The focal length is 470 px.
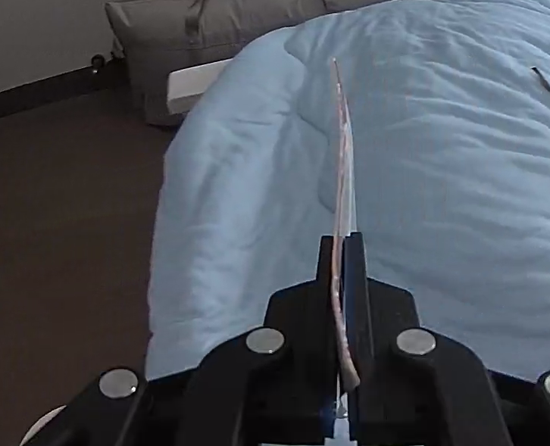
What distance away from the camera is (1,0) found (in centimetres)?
110.4

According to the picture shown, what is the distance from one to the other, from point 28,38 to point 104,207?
624 mm

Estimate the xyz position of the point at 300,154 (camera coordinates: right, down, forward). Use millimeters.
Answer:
(25, -68, 461)

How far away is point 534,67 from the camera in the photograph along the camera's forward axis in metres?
0.403

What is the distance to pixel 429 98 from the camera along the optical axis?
1.351 ft

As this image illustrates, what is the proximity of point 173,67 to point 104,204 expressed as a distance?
38.5 centimetres

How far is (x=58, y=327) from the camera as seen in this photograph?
3.099 feet

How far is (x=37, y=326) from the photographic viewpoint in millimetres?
949

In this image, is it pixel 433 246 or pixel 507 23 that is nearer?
pixel 433 246

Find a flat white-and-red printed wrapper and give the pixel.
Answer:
(343, 163)

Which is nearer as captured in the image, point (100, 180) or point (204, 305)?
point (204, 305)

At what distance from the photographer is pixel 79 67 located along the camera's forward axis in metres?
1.345

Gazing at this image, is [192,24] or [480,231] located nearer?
[480,231]

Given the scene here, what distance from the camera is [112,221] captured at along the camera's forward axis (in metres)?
1.098

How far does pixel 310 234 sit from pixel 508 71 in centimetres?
25.5

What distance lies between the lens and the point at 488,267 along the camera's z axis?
319 mm

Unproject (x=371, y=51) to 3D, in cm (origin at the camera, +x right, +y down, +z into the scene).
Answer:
(10.6, -19.0, 48.7)

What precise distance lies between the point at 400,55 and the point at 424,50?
0.090 feet
